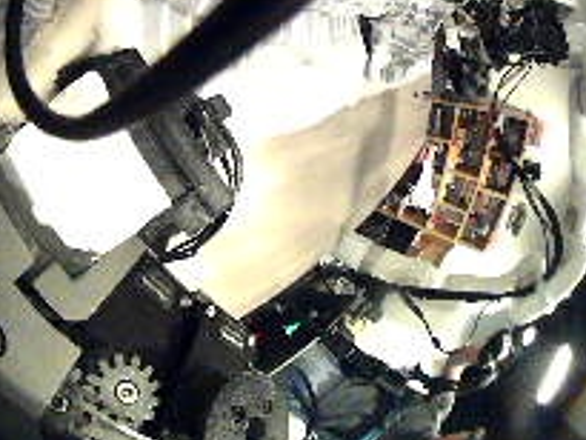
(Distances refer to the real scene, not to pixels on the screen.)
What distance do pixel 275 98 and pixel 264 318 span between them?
0.603m

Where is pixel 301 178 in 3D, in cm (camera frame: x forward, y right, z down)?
(30.7, 1.3, -5.7)

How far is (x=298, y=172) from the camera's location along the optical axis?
29.7 centimetres

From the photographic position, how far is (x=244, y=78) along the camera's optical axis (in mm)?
159

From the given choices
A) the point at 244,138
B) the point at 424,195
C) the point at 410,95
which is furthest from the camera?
the point at 424,195

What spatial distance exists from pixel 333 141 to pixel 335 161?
0.040 metres

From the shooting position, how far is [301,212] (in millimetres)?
349

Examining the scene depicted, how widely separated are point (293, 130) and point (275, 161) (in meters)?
0.044

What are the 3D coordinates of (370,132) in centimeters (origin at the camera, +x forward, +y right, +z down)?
(40.4, 16.0, -16.3)

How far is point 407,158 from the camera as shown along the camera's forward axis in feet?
2.271

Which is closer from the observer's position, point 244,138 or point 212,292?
point 244,138

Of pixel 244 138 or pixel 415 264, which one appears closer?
pixel 244 138

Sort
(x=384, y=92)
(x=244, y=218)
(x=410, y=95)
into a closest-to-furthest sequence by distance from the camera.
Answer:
(x=244, y=218) < (x=384, y=92) < (x=410, y=95)

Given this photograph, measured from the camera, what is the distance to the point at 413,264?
21.56 inches

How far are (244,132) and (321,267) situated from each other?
585 mm

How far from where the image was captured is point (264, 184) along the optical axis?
0.853 ft

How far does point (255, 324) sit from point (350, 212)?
0.411 metres

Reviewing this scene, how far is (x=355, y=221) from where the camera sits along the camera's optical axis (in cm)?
54.1

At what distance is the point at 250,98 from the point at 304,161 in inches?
5.27

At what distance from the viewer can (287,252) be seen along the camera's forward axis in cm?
37.7

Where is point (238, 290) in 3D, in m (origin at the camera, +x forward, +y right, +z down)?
(0.334, -0.078, 0.110)

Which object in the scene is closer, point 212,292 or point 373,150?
point 212,292

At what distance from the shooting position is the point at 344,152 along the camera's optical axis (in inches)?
14.27
